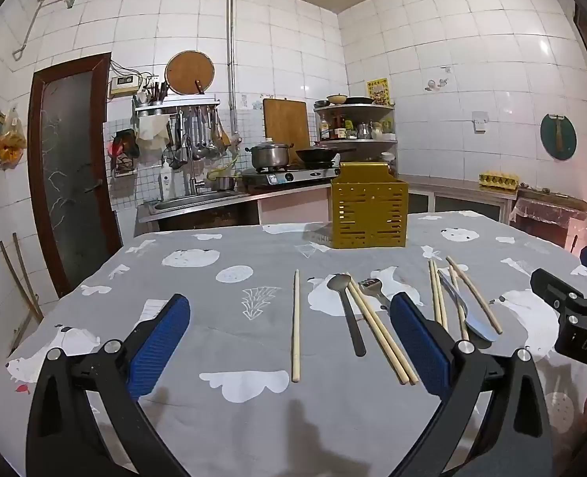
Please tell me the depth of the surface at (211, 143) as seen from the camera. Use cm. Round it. 151 centimeters.
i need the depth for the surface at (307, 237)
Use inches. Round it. Roughly 21 inches.
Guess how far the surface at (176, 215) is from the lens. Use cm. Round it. Estimated at 109 centimeters.
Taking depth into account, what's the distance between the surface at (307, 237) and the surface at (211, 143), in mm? My estimate is 1304 millimeters.
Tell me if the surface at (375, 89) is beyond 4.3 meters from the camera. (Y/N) N
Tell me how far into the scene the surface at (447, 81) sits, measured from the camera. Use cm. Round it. That's 138 centimeters.
